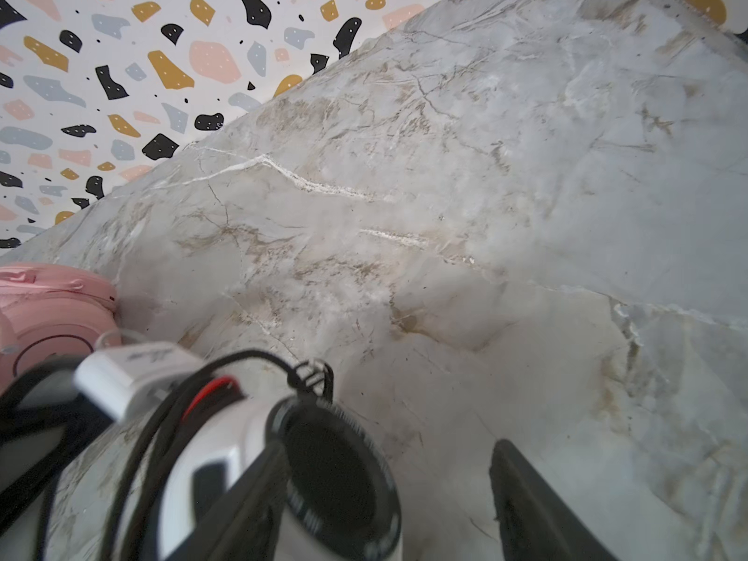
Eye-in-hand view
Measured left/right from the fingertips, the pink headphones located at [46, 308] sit 30.1 cm to the left.
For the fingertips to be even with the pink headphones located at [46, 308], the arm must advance 17.9 cm.
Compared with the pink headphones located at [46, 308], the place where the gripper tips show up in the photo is lower.
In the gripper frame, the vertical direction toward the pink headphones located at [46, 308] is down.
